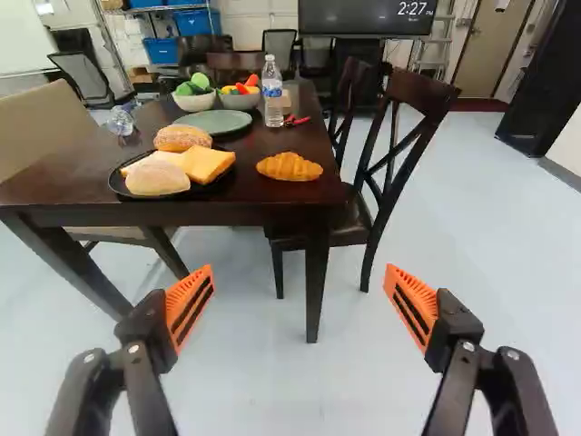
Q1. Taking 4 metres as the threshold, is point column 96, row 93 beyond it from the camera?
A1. nope

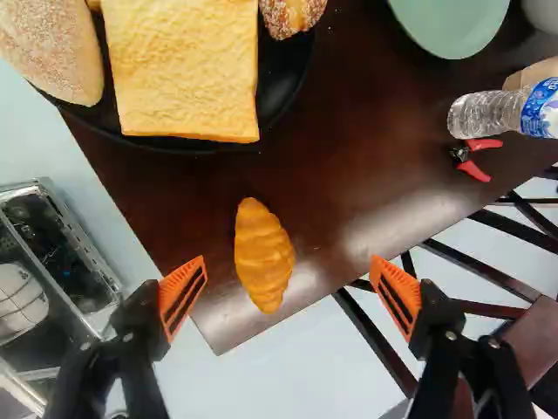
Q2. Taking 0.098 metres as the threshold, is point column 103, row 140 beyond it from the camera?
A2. yep

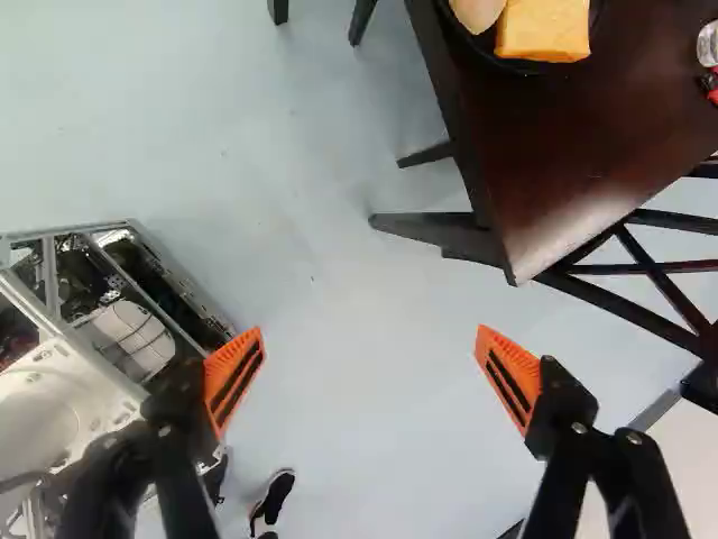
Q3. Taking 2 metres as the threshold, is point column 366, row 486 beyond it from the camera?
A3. nope

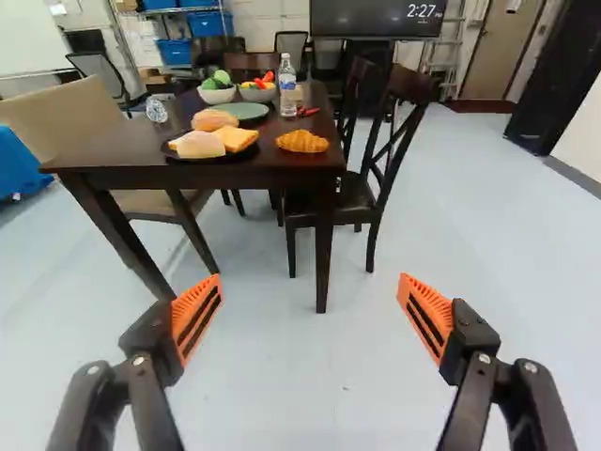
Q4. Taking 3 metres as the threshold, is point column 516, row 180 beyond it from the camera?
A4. nope

